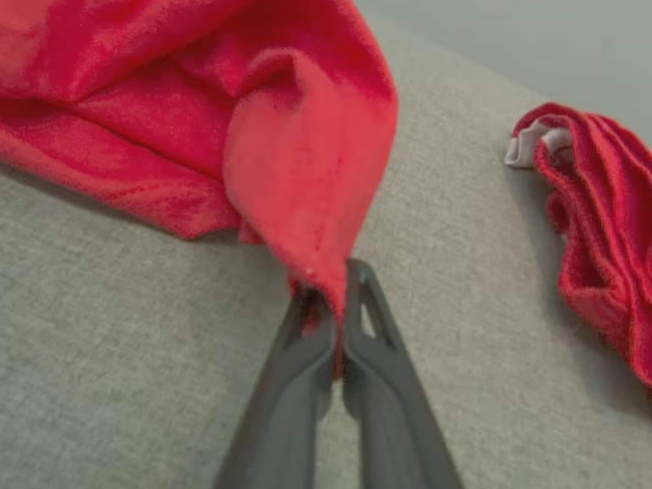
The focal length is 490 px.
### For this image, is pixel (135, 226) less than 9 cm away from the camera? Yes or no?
no

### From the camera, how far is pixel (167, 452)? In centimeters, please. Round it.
10

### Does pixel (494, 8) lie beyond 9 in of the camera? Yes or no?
yes

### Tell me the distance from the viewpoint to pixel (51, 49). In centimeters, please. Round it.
13

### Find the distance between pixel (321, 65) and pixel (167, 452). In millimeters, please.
102

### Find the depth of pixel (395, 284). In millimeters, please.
151

